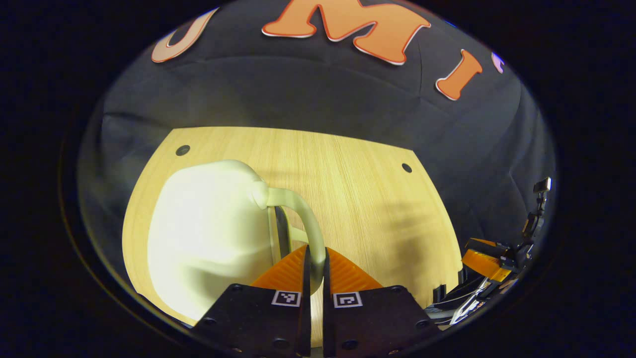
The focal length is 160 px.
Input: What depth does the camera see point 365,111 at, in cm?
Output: 47.6
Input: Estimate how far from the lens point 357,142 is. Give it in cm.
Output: 61.1
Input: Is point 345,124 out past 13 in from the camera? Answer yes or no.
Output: Yes.
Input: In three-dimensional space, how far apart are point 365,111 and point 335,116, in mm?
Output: 109
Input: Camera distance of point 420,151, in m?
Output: 0.628
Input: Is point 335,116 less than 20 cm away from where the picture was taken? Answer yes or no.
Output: No.
